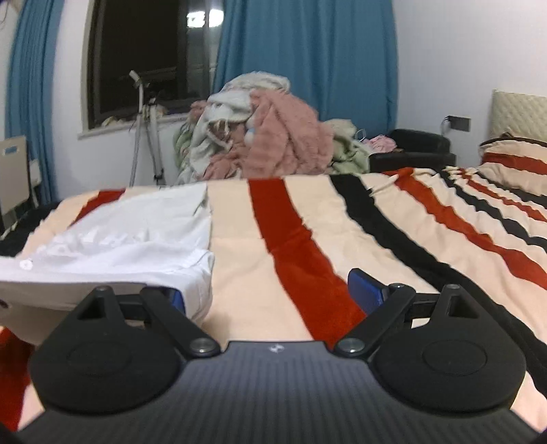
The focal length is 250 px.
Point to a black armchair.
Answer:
(414, 150)

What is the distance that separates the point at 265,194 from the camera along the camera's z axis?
0.581 metres

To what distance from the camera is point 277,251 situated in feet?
1.241

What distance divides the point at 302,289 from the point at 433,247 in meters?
0.267

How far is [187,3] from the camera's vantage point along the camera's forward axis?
130.9 centimetres

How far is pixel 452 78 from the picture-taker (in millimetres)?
1223

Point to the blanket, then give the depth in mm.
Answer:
(291, 239), 413 mm

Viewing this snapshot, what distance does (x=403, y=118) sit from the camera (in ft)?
5.923

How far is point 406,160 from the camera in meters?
1.182

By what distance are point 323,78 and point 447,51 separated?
95.3cm

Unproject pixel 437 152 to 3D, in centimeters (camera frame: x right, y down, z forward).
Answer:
(103.2, -38.9, 137.9)

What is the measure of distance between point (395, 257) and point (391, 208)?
0.195m

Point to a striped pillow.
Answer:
(513, 161)

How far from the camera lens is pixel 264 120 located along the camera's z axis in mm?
1101

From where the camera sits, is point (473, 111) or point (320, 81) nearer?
point (473, 111)

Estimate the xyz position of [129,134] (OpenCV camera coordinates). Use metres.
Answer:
(-1.008, -0.529, 1.448)

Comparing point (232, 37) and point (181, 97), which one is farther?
point (181, 97)

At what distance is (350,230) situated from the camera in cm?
46.2

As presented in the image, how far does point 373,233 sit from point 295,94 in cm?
144.6

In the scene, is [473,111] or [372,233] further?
[473,111]
